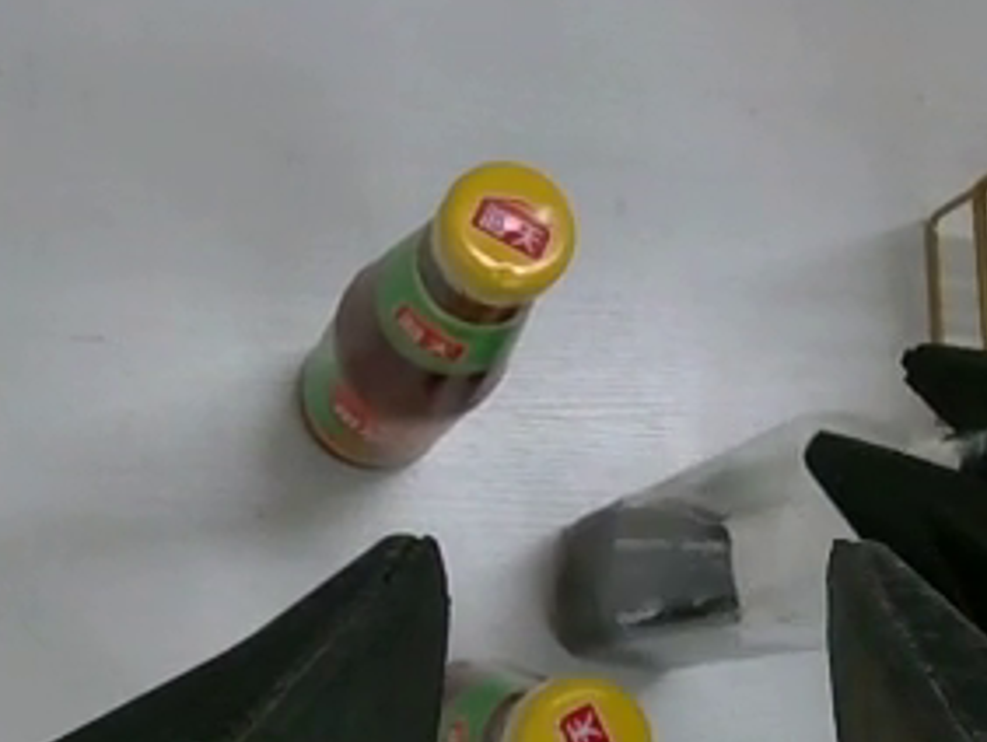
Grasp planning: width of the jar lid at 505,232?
about 3 cm

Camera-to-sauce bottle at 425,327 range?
about 36 cm

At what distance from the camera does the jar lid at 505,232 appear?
about 32 cm

